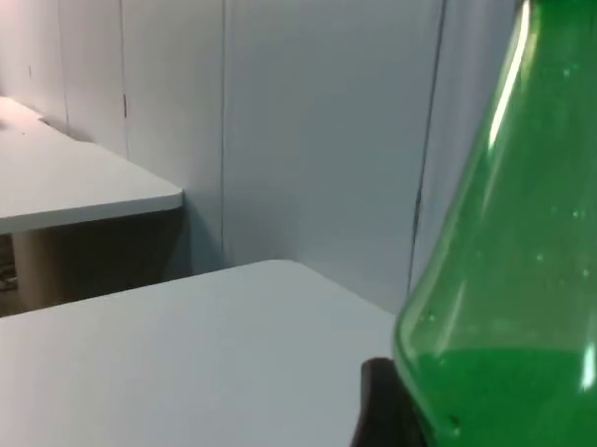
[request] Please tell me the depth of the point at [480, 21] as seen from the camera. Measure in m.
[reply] Its depth is about 0.501 metres.
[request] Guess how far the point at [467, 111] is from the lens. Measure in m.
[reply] The point at [467, 111] sits about 0.526 metres away.
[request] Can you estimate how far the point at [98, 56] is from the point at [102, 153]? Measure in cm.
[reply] Looks like 20.0 centimetres.
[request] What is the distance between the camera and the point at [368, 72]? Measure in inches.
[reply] It's roughly 24.7 inches from the lens.
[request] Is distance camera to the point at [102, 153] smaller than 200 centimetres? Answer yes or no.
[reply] yes
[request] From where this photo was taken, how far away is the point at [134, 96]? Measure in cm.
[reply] I'd say 114.6 centimetres.
